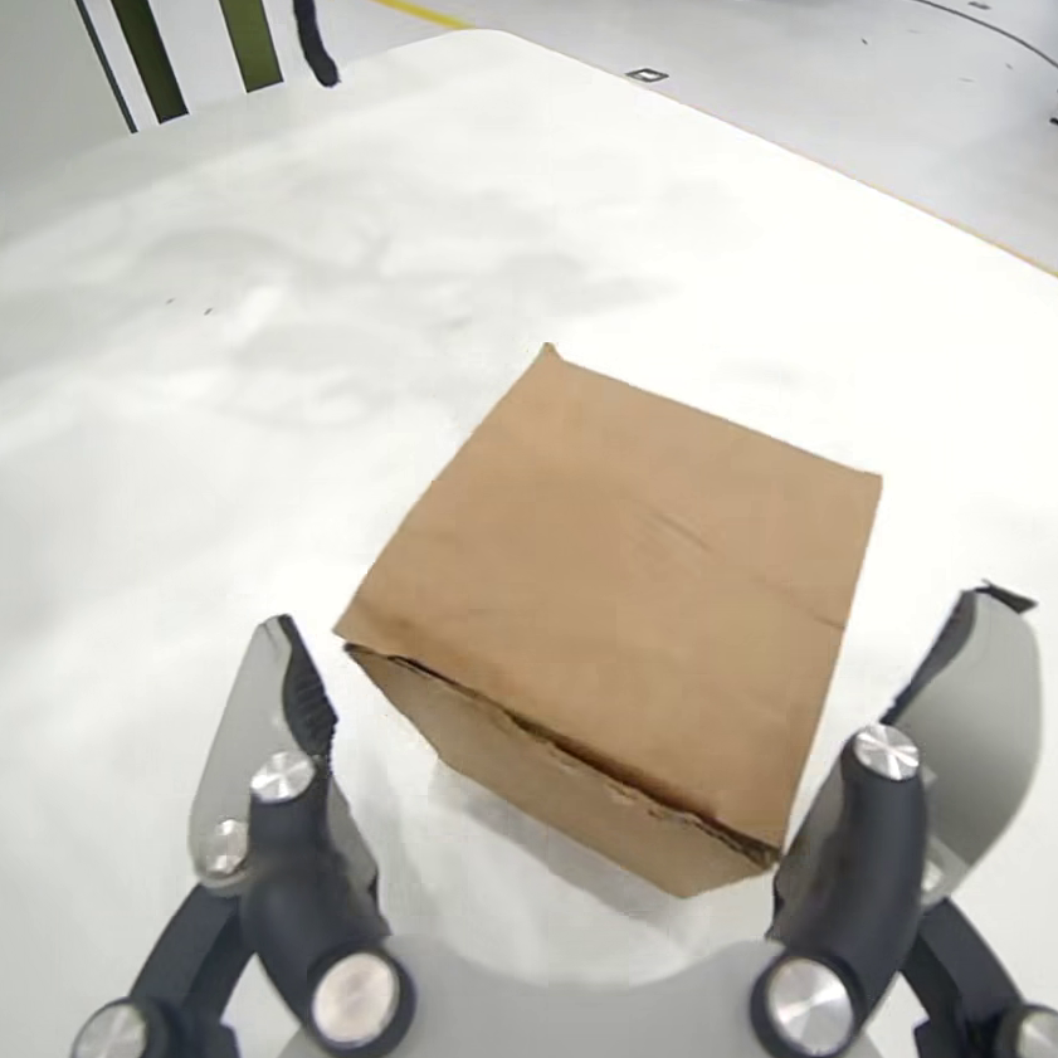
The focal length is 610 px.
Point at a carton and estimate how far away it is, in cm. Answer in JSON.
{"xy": [632, 604], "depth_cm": 9.2}
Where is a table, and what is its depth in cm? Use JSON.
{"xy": [73, 391], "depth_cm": 25.2}
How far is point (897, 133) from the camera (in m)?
1.996
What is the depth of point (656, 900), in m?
0.161
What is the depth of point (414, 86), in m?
0.409
